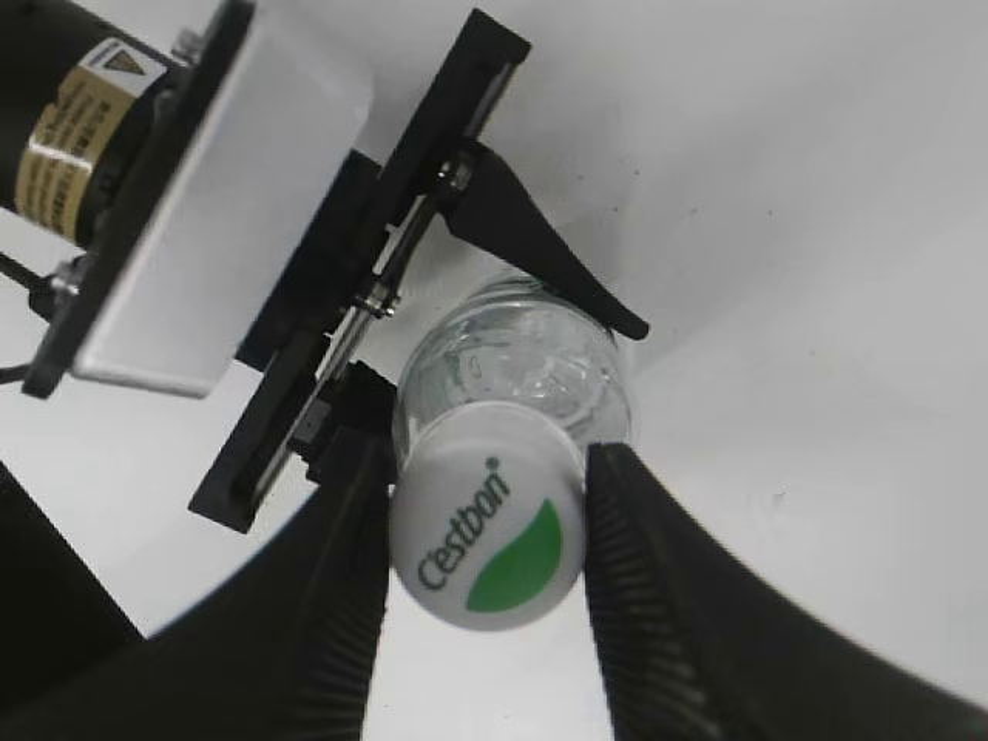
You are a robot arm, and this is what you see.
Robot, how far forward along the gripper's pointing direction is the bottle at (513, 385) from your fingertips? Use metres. 0.044
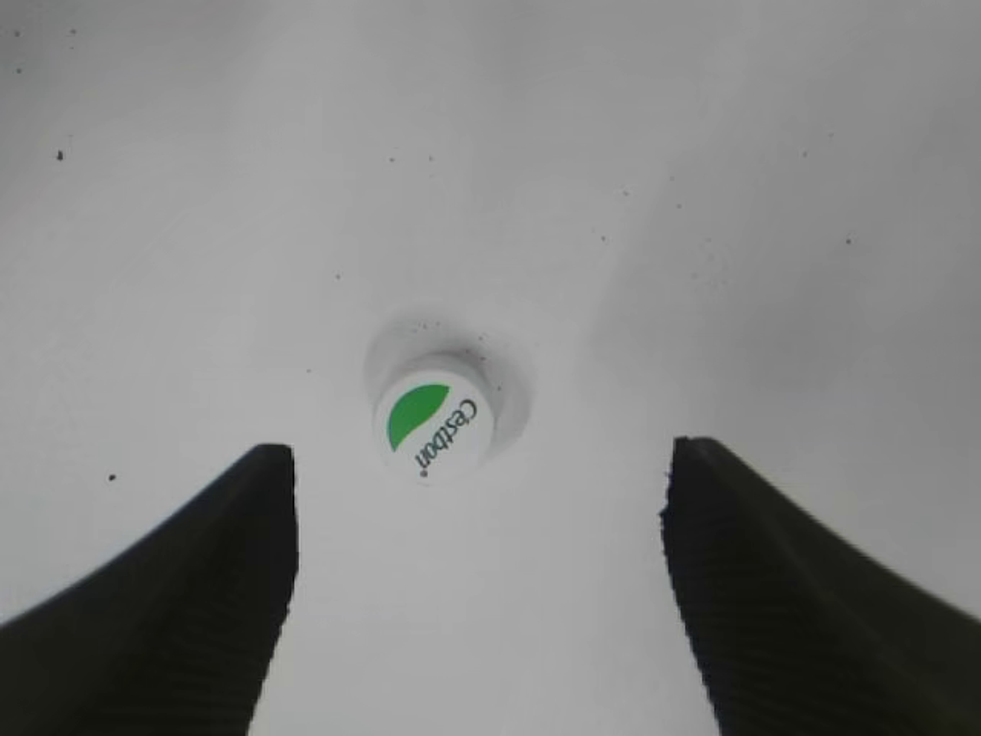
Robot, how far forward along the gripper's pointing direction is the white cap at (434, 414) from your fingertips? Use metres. 0.062
